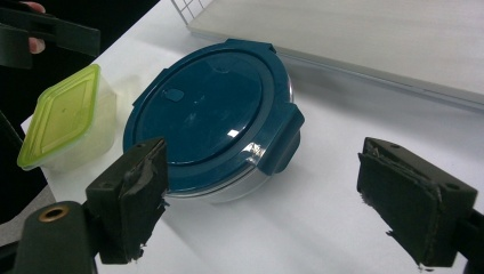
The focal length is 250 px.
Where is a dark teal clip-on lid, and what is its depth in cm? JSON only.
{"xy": [211, 117], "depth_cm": 18.6}
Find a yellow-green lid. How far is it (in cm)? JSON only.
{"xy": [63, 122], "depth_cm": 31.1}
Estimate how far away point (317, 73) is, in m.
0.262
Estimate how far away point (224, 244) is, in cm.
20.3
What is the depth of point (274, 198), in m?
0.209
